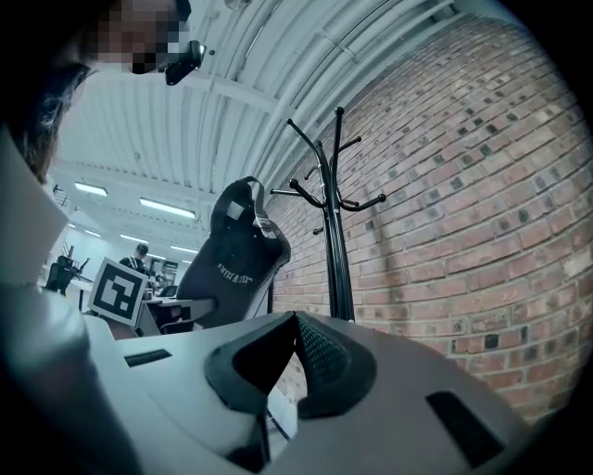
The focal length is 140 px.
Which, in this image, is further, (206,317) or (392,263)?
(392,263)

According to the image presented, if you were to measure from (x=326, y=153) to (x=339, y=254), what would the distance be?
0.998m

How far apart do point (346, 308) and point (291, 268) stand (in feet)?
2.692

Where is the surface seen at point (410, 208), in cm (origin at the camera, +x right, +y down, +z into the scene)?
(41.4, -10.6, 42.1)

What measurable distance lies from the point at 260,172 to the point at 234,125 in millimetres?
666

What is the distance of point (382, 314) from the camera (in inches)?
16.64

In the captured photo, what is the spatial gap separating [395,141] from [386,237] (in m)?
0.463

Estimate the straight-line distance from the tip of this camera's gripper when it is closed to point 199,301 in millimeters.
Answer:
177

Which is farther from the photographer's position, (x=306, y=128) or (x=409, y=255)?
(x=306, y=128)

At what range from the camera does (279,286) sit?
1144mm

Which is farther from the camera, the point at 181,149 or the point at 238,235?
the point at 181,149

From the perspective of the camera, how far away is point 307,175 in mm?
627

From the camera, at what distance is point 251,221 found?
0.849 feet

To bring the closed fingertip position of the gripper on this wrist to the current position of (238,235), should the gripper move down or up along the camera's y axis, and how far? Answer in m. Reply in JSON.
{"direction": "up", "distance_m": 0.057}

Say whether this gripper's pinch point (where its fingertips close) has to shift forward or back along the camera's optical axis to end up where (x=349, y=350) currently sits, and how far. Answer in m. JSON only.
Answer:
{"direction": "back", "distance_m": 0.051}

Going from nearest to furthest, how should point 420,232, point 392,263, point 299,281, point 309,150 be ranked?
1. point 420,232
2. point 392,263
3. point 299,281
4. point 309,150

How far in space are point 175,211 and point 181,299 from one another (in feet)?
9.283

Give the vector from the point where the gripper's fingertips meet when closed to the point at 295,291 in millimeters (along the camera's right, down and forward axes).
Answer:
(-5, 322, 823)

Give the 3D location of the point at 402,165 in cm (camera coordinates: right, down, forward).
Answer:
(44.1, -30.0, 46.6)

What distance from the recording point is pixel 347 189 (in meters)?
0.722

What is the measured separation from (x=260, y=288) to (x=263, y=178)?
65.04 inches

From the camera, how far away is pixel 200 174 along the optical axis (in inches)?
76.06

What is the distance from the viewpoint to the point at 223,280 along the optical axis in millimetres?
233

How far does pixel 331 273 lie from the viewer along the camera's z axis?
0.962ft

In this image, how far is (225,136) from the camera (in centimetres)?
144.4

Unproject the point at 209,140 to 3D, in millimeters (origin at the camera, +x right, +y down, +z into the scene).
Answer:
(-1136, -1265, 1441)

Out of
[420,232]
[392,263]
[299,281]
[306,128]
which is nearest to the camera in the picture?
[420,232]
